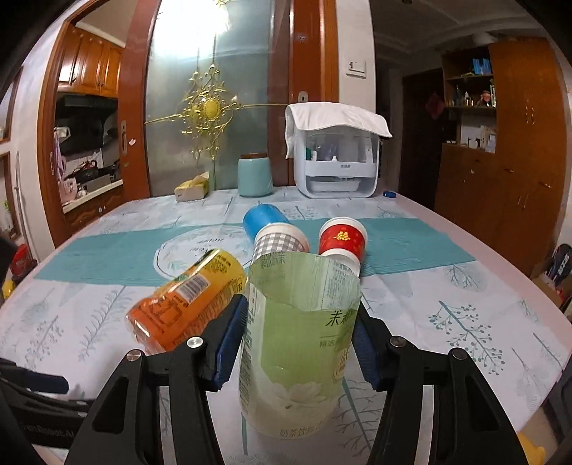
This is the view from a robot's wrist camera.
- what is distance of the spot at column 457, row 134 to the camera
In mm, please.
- 2017 mm
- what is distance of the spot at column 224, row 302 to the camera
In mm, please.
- 228 mm
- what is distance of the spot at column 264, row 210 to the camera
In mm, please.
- 390 mm
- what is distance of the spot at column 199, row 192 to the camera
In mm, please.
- 733 mm
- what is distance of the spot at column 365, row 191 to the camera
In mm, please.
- 753 mm
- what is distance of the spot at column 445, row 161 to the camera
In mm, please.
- 1966 mm
